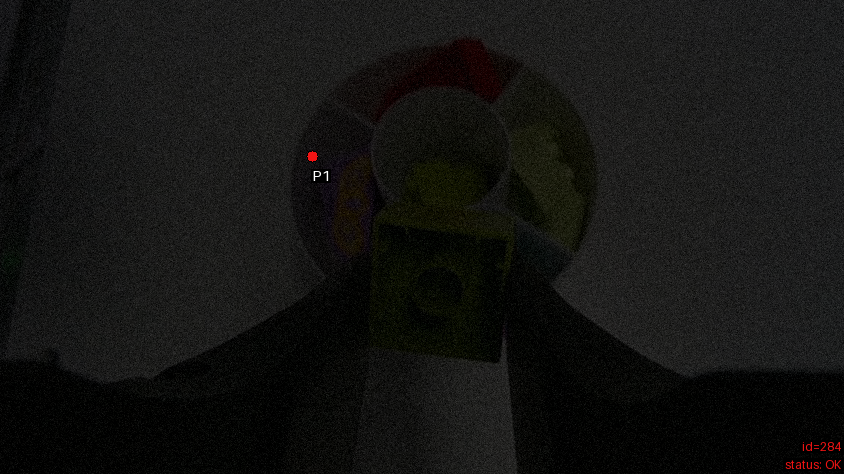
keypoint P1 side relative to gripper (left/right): left
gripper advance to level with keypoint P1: 11.9 cm
